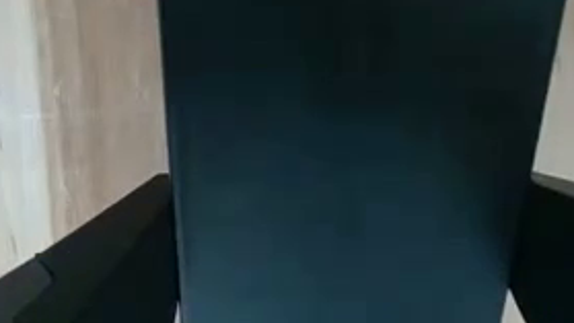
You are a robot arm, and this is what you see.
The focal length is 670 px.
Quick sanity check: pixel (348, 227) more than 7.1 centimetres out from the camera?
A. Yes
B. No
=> A
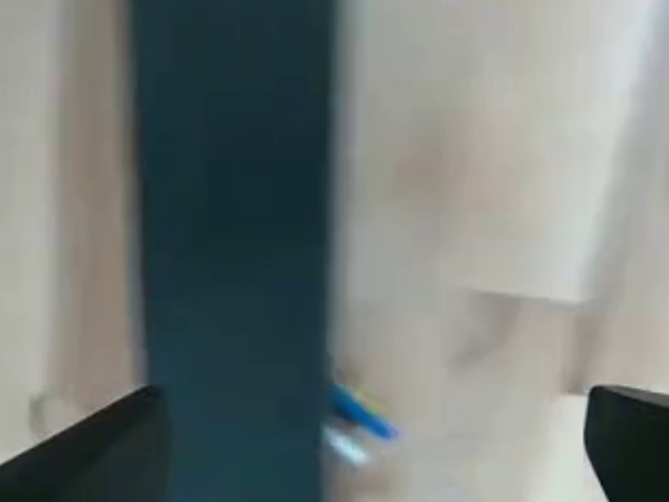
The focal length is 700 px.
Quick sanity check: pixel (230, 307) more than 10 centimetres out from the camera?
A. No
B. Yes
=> B
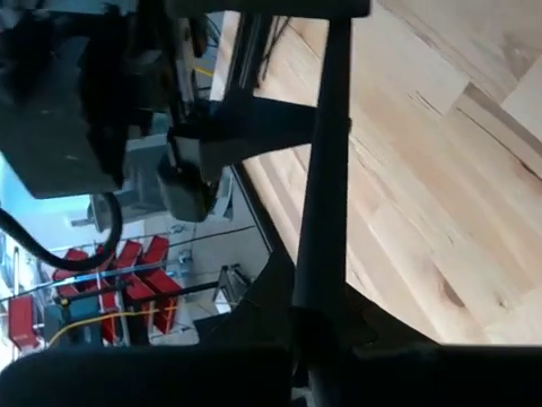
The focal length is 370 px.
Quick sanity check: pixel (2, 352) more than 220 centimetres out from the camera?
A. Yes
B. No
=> A
